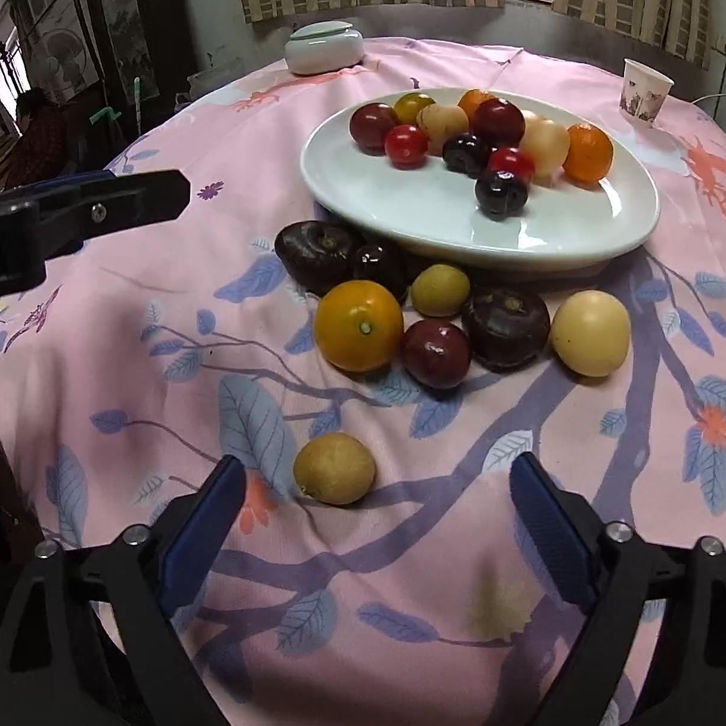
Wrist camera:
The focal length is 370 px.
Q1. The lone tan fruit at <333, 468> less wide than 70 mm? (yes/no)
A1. Yes.

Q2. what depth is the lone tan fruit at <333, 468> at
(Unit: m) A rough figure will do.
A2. 0.12

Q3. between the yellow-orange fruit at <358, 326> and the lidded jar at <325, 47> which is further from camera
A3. lidded jar

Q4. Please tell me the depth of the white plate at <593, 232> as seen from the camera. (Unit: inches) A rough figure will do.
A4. 8

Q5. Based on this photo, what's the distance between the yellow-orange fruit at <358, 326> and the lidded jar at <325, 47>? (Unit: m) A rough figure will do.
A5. 0.57

